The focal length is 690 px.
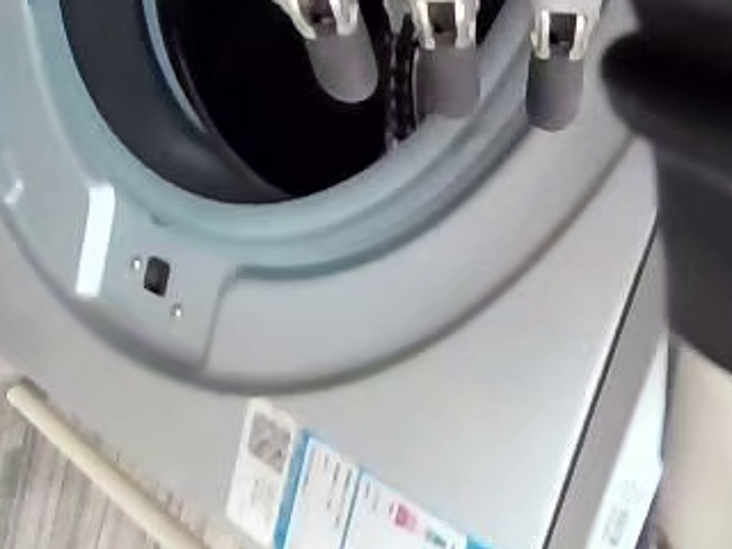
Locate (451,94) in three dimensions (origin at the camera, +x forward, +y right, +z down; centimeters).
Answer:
(16.8, 2.1, -4.4)

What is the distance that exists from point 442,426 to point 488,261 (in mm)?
66

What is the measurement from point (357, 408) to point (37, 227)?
24.2cm

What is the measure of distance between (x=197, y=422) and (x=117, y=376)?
64 millimetres

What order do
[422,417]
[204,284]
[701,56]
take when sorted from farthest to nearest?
[204,284], [422,417], [701,56]

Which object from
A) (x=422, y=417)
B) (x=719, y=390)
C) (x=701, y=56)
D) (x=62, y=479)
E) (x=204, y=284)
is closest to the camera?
(x=701, y=56)

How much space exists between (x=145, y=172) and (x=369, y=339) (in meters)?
0.166

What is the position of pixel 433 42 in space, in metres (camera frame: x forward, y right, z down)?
(0.155, 0.015, -0.052)

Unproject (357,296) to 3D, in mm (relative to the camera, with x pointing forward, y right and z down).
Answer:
(289, -2, 9)

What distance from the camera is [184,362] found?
36.5 centimetres

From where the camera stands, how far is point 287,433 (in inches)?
12.50

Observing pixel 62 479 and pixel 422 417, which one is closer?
pixel 422 417

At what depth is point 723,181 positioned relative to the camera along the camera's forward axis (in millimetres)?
50

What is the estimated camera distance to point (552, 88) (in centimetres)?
15.2

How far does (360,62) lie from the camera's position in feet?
0.548

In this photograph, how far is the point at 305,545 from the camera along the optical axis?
1.015ft

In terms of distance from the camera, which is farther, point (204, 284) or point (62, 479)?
point (62, 479)

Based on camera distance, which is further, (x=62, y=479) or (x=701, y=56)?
(x=62, y=479)

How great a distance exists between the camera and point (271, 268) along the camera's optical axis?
0.322 metres

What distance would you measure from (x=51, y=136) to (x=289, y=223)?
0.184m

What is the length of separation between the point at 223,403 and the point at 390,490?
0.334ft

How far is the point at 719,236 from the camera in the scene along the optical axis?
5.6cm

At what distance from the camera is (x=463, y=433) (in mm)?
255
